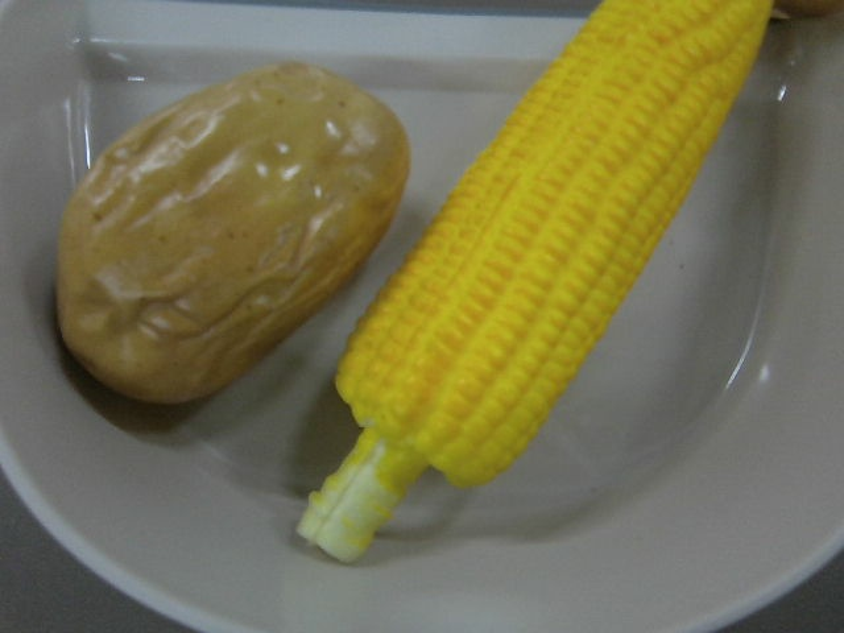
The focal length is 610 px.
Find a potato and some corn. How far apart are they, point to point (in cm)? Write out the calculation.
Potato: at (212, 230), depth: about 13.2 cm
Corn: at (470, 343), depth: about 13.5 cm
Offset in the image plane: about 6.1 cm
Depth offset = 13.5 - 13.2 = 0.3 cm
Straight-line distance = sqrt(offset in the image plane^2 + depth offset^2) = sqrt(6.1^2 + 0.3^2) = 6.1 cm
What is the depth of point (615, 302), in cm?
14.5
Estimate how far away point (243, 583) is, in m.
0.124
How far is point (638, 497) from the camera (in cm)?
15.8
